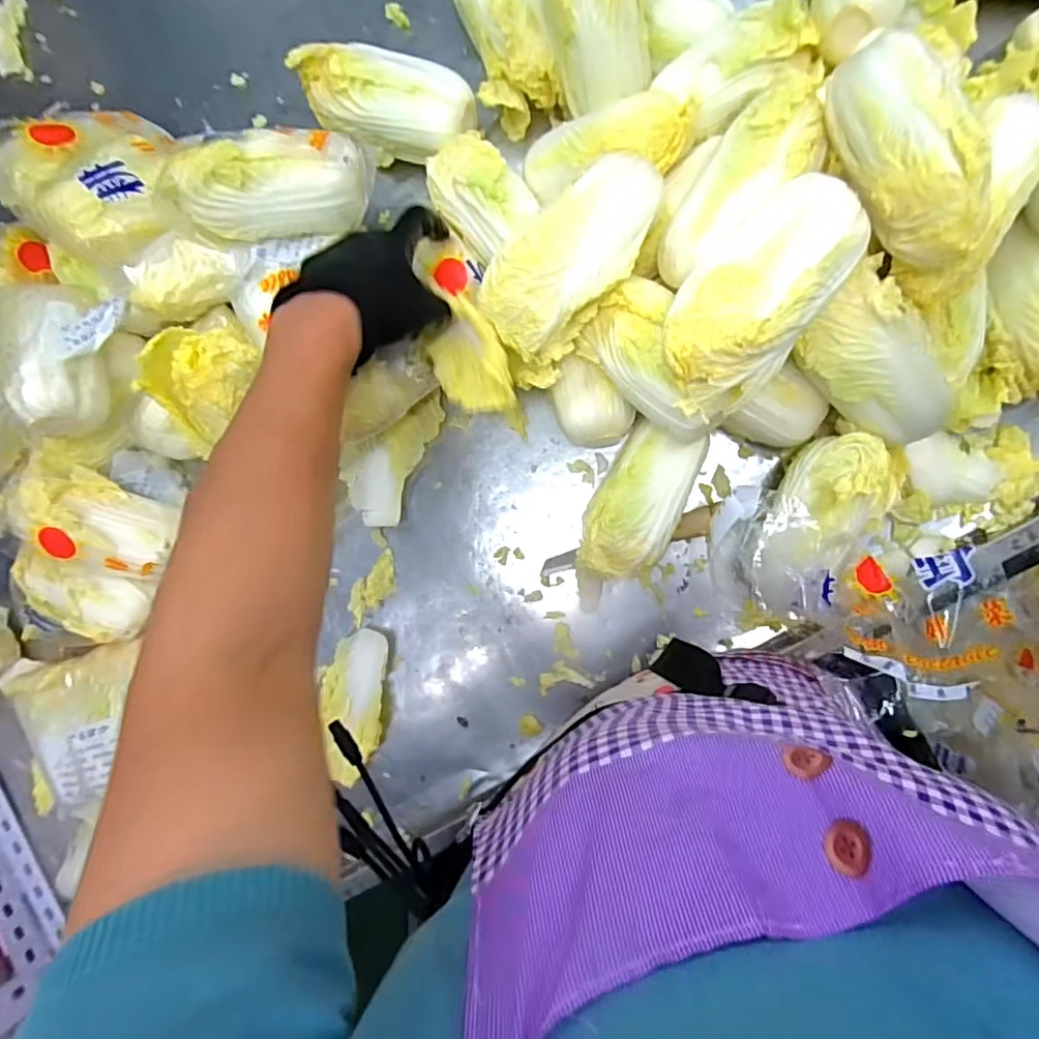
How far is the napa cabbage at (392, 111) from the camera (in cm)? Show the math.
Edges: (285, 64), (477, 115)
True span: about 17.6 cm
Span in pixels = sqrt((477 - 285)^2 + (115 - 64)^2) = 199 px
Focal length: about 590 px
Distance from the camera = focal length * true span / span in pixels = 590 * 17.6 / 199 = 52.2 cm
